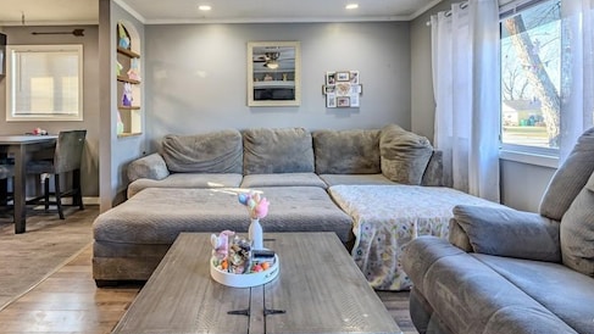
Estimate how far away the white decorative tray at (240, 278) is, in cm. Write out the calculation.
Endpoints: (210, 274), (280, 270)
Physical size ~ 29.4 cm
Size in the image = sqrt((280 - 210)**2 + (274 - 270)**2) = 70 px
Focal length ~ 350 px
Depth = focal length * physical size / size in the image = 350 * 29.4 / 70 = 147.0 cm
